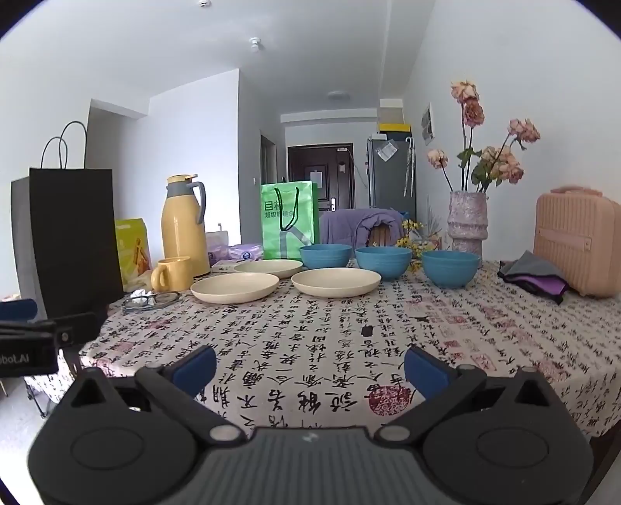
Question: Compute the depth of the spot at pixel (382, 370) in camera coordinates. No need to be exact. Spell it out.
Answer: thirty-one centimetres

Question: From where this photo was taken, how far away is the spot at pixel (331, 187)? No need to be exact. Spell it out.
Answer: five hundred thirteen centimetres

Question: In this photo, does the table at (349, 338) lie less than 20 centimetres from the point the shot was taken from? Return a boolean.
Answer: false

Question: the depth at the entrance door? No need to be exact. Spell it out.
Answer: five hundred eleven centimetres

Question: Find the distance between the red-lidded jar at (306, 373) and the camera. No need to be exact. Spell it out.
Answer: not found

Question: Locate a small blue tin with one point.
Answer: small blue tin not visible

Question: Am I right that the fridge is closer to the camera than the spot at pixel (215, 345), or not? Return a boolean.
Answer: false

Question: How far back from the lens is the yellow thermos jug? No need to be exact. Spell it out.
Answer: seventy-nine centimetres

